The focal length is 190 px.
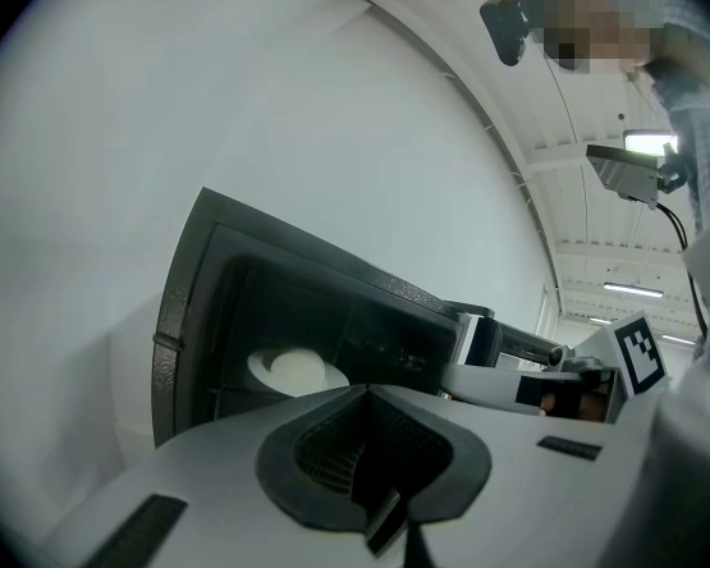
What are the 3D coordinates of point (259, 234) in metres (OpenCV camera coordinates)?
(-0.059, -0.030, 0.113)

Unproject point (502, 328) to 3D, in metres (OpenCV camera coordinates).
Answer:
(0.212, 0.063, 0.229)

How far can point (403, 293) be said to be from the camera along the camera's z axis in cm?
18.0

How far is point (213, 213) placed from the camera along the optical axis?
0.11 meters

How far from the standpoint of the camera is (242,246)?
0.11 m

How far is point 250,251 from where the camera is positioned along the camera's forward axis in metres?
0.11

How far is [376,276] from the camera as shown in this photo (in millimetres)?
164

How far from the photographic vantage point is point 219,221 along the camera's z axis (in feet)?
0.33

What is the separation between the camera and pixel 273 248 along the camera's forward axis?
0.12m

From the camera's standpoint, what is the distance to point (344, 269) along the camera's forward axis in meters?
0.15

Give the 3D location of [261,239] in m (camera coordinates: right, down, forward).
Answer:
(-0.058, -0.028, 0.114)

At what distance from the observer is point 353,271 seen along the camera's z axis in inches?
6.09
